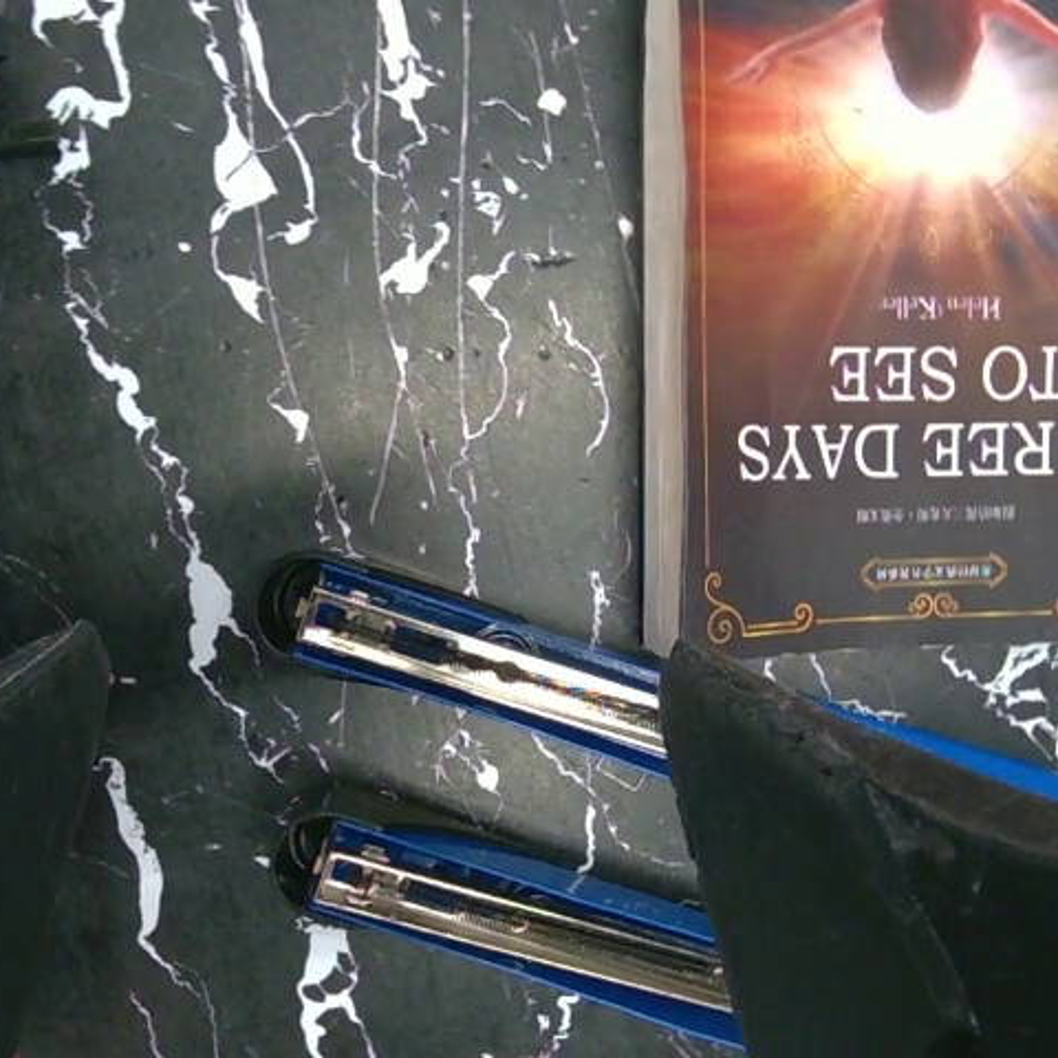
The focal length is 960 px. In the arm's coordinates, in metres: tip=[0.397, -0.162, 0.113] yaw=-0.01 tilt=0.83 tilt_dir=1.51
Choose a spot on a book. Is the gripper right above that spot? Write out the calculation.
Book: at (931, 164)
Going straight down, the gripper lands at: (365, 602)
Error right in the picture ≈ 0.139 m
Error up in the picture ≈ 0.105 m
Picture right, in the arm's axes = (cos(yaw), sin(yaw)) = (cos(-0.01), sin(-0.01)) = (1.000, -0.010)
Picture up, in the arm's axes = (-sin(yaw), cos(yaw)) = (0.010, 1.000)
Move = error right × picture right + error up × picture up = 0.139 × (1.000, -0.010) + 0.105 × (0.010, 1.000) = (0.140, 0.104) m
Target = tip + move = (0.397, -0.162) + (0.140, 0.104) = (0.537, -0.058) m
Length of the move = √(0.140² + 0.104²) = 0.174 m
Lined up (within 0.02 m)? 0.174 ≥ 0.02, so no
